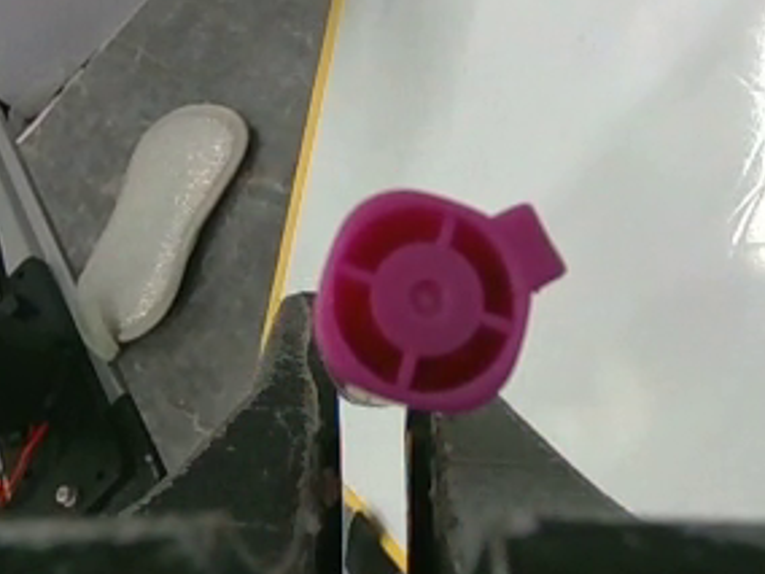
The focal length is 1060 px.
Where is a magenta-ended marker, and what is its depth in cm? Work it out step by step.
Location: (432, 281)
Edge pixels: (318, 289), (527, 314)
Span in pixels = √((527 − 318)² + (314 − 289)²) = 210 px
True span ≈ 1.5 cm
Depth = focal length × true span ÷ span in pixels = 1060 × 1.5 ÷ 210 = 7.6 cm
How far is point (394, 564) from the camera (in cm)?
40.7
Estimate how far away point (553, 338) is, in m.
0.327
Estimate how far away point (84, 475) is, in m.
0.542
